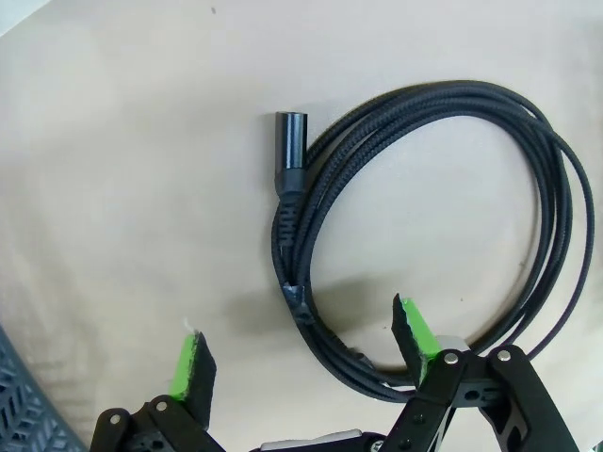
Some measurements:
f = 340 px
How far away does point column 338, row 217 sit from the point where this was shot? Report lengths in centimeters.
15 centimeters
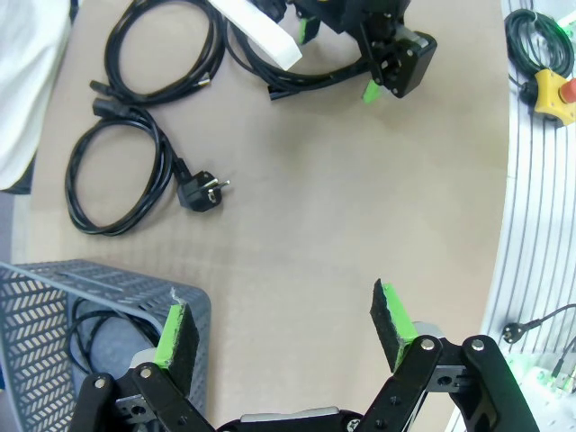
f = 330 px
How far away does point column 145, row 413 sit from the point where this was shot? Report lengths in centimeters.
8 centimeters
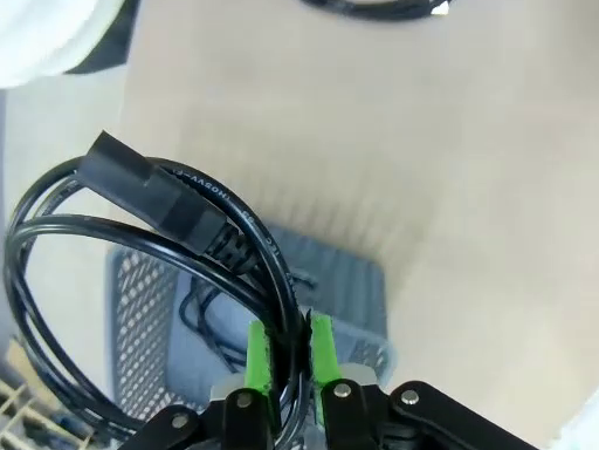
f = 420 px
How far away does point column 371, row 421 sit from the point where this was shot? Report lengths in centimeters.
10 centimeters
